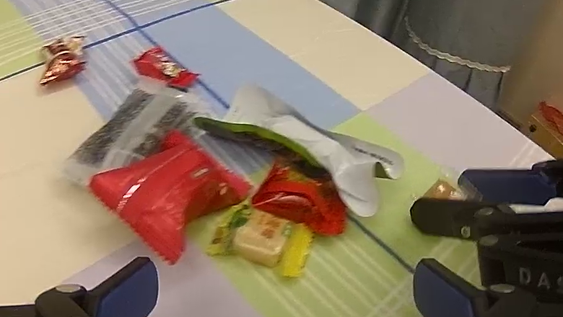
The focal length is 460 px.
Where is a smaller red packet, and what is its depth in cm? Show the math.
Location: (152, 62)
Opposite edges: (141, 54), (187, 87)
Size in the image = √((187 − 141)² + (87 − 54)²) = 57 px
Physical size ≈ 3.8 cm
Depth = focal length × physical size / size in the image = 460 × 3.8 / 57 = 30.7 cm
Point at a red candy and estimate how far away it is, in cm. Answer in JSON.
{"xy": [180, 183], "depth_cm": 20.0}
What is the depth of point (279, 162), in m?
0.243
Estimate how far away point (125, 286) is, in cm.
11.5
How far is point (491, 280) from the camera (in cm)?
15.6
